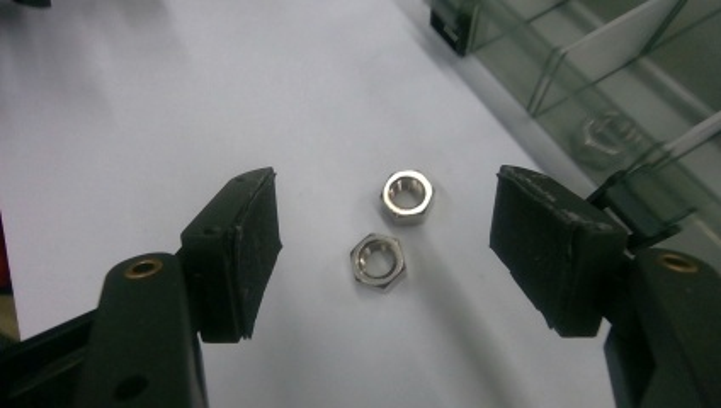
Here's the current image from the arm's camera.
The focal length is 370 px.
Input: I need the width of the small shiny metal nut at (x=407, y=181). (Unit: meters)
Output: 0.021 m
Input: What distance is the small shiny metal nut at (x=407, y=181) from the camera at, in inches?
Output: 6.4 in
